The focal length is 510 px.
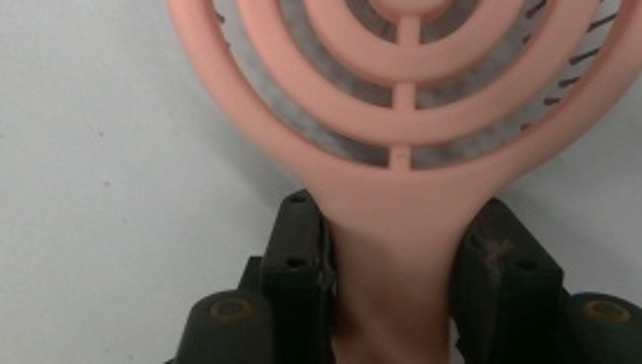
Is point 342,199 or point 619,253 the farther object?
point 619,253

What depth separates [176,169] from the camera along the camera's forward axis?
0.108m

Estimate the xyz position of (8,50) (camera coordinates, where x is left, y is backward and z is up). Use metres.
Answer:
(0.064, -0.107, 0.027)

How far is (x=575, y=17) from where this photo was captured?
0.064 metres

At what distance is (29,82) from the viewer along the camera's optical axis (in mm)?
108

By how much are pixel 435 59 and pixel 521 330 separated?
0.038 meters

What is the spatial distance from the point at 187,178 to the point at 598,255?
9.0cm

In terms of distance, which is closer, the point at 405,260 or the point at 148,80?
the point at 405,260

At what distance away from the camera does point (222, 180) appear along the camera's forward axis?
0.108 metres

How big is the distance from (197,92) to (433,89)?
0.176 ft

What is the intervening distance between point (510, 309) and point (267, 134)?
0.041 meters

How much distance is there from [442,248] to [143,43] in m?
0.074

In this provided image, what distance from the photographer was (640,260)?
0.107m

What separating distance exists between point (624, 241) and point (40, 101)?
127mm

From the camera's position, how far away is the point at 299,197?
0.087 meters

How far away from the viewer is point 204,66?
0.068 meters

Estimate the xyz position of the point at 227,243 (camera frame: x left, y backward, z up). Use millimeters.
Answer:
(20, -109, -13)

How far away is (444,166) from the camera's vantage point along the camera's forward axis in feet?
0.237

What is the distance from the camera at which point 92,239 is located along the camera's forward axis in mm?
110

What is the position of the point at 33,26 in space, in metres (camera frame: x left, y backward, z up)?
(0.059, -0.107, 0.032)

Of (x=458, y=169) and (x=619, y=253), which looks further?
(x=619, y=253)
